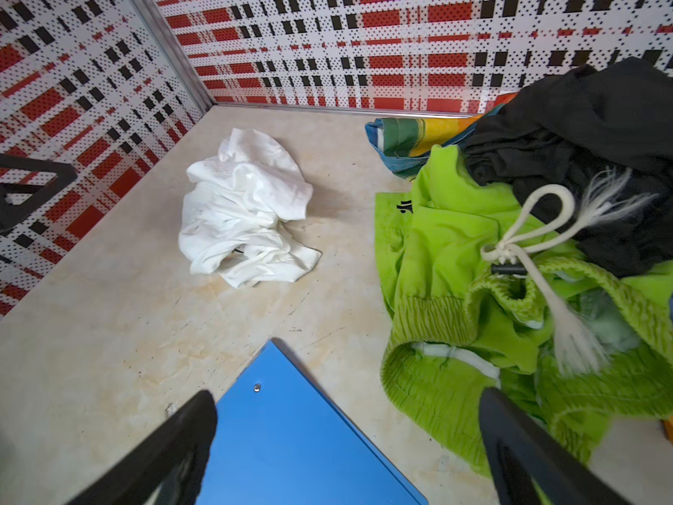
Question: I want to point straight at the black cloth near <588, 120>. In my camera view, up or down?
Answer: up

Question: The white cloth near <251, 192> right of the gripper?
Answer: no

Question: How far laterally do the gripper fingers have to travel to be aligned with the black cloth near <588, 120>? In cm, please.
Answer: 17.5 centimetres to the right

Question: Compute the lateral displacement of the green garment near <451, 304> from the center of the fingertips. In cm, please.
Answer: 9.4 centimetres to the right

